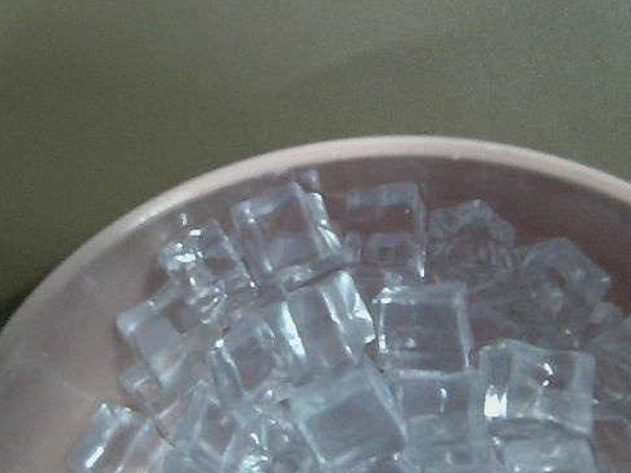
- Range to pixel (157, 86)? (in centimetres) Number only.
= 20.1
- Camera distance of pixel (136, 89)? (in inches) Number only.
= 7.9
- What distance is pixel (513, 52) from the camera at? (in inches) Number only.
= 7.9
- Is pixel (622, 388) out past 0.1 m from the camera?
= Yes.
